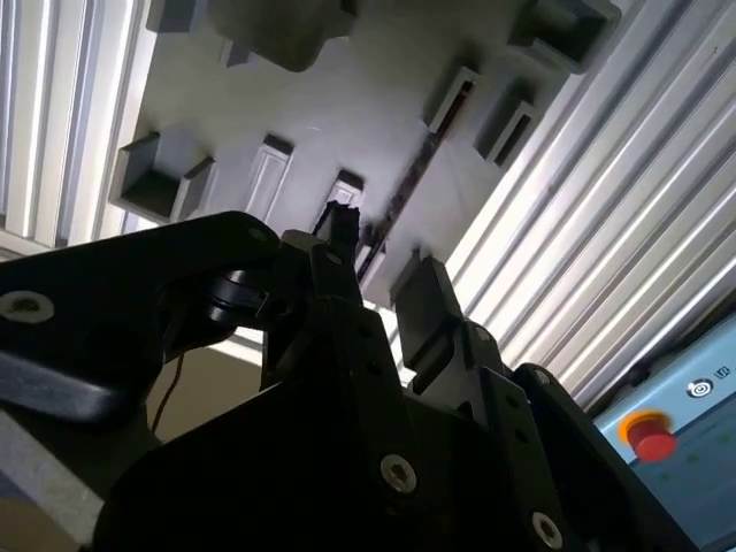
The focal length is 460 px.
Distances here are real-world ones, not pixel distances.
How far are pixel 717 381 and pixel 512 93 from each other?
247 millimetres

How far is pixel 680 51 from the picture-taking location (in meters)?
0.24

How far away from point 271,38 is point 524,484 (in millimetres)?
117

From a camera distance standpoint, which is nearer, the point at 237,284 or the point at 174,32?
the point at 237,284

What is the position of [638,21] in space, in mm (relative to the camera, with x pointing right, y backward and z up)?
(143, -237, 134)

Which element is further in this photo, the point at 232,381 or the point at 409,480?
the point at 232,381

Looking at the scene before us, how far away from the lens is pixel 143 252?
0.277ft

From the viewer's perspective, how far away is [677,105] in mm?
257

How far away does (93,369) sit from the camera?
62 mm

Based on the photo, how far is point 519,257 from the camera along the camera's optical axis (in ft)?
1.01

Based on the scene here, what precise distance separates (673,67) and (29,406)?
0.31 metres

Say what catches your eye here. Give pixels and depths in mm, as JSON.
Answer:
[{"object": "ram", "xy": [408, 190], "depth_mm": 274}]

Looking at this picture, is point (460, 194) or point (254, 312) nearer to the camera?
point (254, 312)

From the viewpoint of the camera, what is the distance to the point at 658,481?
0.37 metres

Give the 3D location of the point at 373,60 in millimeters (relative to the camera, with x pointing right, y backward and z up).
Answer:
(3, -243, 115)

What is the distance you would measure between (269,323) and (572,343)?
29.9 centimetres

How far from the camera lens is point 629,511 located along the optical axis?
0.08 metres

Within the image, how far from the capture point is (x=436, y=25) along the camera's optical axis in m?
0.23
